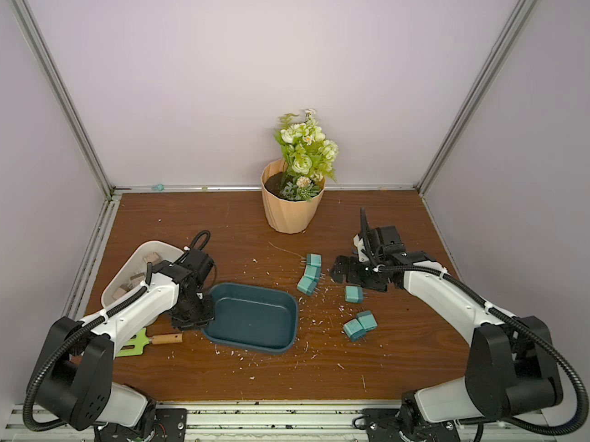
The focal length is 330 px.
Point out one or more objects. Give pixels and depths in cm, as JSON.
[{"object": "artificial green flower plant", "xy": [309, 158], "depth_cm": 92.4}, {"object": "peach ribbed flower pot", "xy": [284, 214], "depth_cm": 99.9}]
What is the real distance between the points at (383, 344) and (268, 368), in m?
0.312
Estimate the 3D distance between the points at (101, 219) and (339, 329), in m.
0.902
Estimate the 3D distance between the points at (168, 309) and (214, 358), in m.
0.317
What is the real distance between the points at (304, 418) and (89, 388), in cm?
54.2
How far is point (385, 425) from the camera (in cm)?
74.5
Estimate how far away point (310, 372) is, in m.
0.831
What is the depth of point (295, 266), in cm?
102.8
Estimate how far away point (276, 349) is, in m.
0.794
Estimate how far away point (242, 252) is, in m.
1.058
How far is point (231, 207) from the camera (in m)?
1.192
